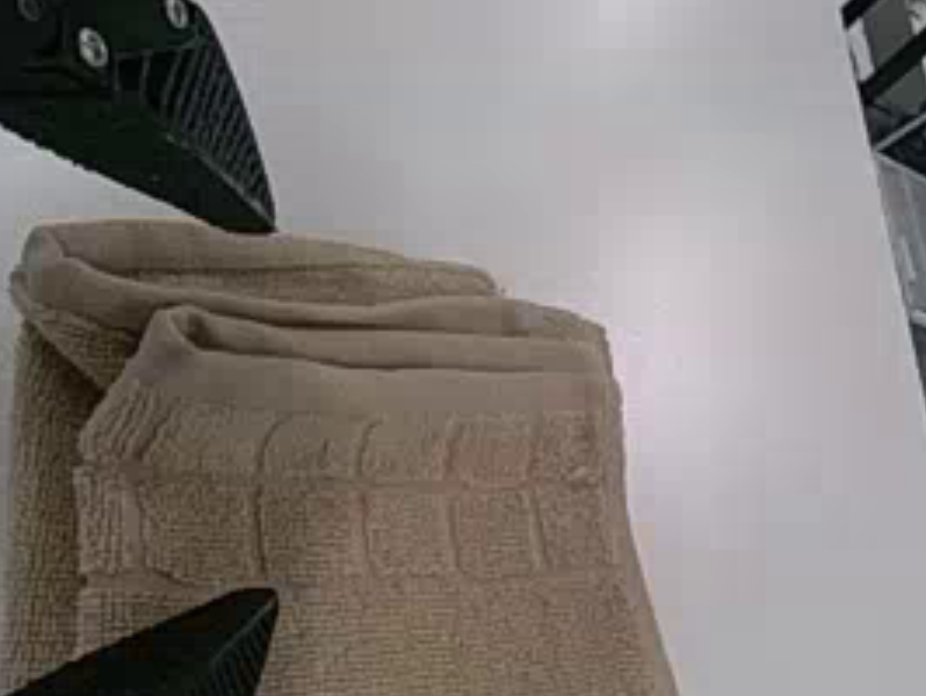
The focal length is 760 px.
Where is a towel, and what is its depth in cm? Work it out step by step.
Position in the image: (464, 635)
Edge pixels: (15, 523), (628, 523)
Size in pixels = 628 − 15 = 613 px
True size ≈ 19.8 cm
Depth = focal length × true size ÷ size in pixels = 760 × 19.8 ÷ 613 = 24.5 cm
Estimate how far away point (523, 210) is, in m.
0.358
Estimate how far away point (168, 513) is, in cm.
21.6
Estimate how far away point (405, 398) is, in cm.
25.7
